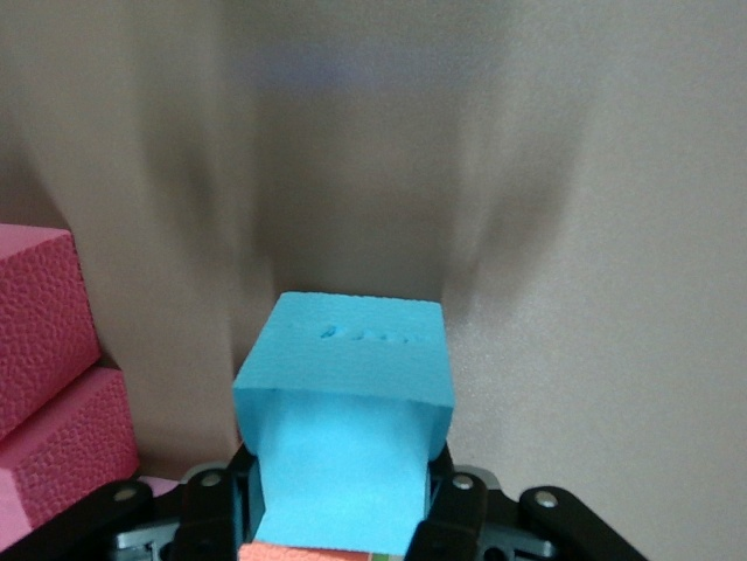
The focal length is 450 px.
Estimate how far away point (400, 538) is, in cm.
14.2
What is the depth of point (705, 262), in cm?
14.8
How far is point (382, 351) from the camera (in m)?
0.136
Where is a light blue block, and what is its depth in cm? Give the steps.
Pixel: (343, 394)
Edges: (237, 413), (448, 431)
Size in pixels = √((448 − 237)² + (431 − 413)²) = 212 px
Actual size ≈ 5.7 cm
Depth = focal length × actual size ÷ size in pixels = 450 × 5.7 ÷ 212 = 12.1 cm
